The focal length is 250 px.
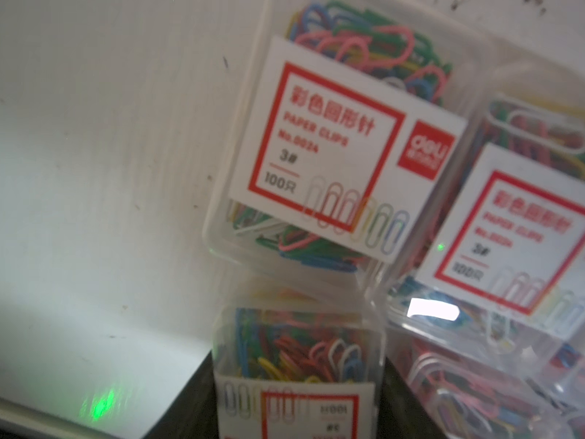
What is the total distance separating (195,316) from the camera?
0.103m

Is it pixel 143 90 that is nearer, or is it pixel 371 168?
pixel 371 168

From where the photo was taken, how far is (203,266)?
9.6 centimetres

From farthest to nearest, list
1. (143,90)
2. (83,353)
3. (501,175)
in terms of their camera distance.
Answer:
(83,353) → (143,90) → (501,175)

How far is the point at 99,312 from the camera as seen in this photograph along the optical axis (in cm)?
10.6

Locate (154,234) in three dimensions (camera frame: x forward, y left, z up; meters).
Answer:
(0.094, 0.052, -0.005)

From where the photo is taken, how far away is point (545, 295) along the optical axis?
0.207ft

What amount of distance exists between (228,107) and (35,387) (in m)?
0.157

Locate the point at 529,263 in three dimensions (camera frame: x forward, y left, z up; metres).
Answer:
(0.061, -0.060, -0.010)

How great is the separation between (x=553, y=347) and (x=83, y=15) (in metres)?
0.165

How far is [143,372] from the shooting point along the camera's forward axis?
11.3cm

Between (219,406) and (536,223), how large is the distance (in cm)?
9.5

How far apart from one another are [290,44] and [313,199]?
0.032 metres

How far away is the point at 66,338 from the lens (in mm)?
111

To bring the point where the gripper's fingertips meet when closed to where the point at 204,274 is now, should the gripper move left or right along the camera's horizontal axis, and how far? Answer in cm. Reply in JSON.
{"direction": "left", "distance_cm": 3.7}

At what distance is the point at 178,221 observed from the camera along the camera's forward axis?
0.091 meters

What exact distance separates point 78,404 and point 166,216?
109 mm

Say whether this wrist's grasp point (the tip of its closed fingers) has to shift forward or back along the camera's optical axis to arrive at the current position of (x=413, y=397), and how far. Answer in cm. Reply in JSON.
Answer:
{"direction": "back", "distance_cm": 2.8}

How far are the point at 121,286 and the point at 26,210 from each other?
4.3 centimetres

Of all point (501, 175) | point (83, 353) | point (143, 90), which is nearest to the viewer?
point (501, 175)

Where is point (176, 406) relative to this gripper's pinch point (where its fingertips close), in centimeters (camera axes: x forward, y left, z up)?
(-3.0, 3.3, 0.4)

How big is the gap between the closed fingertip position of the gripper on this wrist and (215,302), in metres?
0.038

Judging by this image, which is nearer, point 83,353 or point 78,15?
point 78,15

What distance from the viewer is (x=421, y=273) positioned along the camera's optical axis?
6.6 cm

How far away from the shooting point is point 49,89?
8.1cm

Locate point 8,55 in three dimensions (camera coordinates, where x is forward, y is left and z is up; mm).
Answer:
(79, 90, 49)
